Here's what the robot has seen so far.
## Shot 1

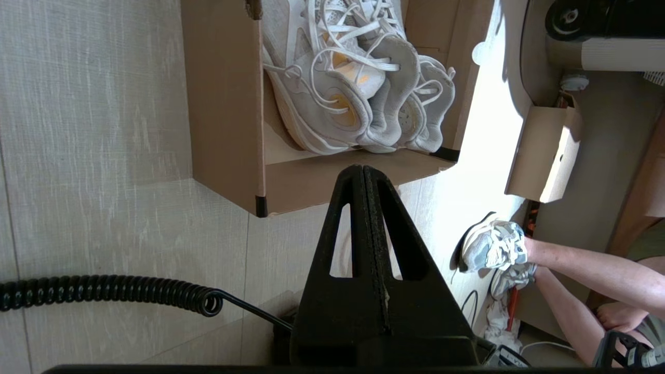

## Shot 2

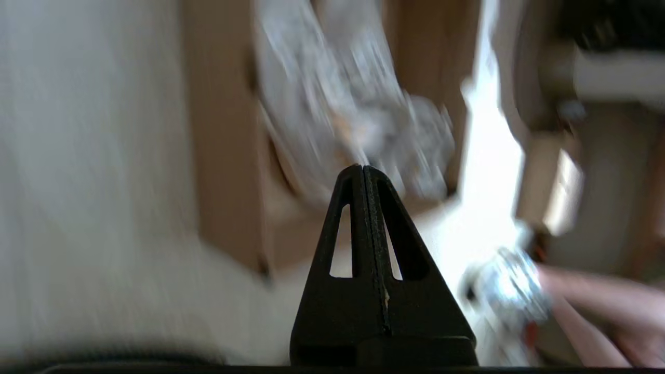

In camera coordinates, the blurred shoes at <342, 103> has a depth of 11.8 inches.
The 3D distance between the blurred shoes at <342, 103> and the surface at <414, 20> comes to 8.4 inches.
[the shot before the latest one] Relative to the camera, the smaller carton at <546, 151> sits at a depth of 36.6 inches.
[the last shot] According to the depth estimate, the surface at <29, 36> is 8.0 inches from the camera.
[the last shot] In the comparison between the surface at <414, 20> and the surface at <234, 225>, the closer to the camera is the surface at <234, 225>.
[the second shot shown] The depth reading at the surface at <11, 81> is 8.0 inches.
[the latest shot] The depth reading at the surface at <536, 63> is 34.9 inches.
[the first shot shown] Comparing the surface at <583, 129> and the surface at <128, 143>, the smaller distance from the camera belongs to the surface at <128, 143>.
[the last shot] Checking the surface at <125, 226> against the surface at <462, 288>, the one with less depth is the surface at <125, 226>.
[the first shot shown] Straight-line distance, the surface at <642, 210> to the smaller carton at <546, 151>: 14.4 inches.
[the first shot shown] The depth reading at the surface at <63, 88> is 8.7 inches.
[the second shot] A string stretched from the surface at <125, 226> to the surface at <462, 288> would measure 29.6 inches.
